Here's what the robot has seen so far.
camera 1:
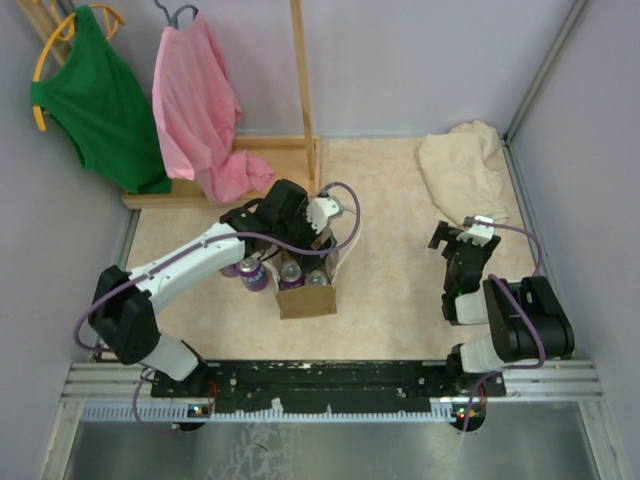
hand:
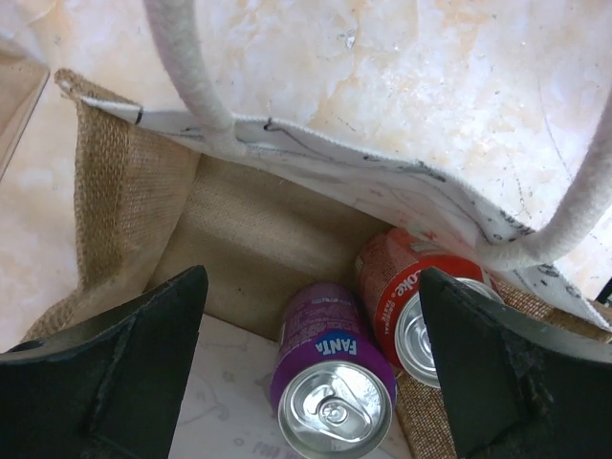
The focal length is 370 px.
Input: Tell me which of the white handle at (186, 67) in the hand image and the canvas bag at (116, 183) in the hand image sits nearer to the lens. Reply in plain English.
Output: Looks like the white handle.
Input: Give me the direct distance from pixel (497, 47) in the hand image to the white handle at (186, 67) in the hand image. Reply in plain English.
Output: Around 0.256m, point to point.
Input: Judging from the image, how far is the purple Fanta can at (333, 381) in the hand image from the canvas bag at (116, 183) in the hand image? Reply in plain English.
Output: I get 0.125m.
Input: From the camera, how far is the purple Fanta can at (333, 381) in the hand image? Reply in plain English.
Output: Close to 0.174m.
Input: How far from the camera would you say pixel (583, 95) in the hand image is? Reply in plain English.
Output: Close to 0.265m.
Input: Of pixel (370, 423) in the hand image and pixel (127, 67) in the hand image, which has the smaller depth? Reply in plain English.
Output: Going with pixel (370, 423) in the hand image.
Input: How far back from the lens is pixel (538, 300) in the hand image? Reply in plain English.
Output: Somewhere near 0.157m.
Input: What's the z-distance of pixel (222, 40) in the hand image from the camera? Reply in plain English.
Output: Its depth is about 0.258m.
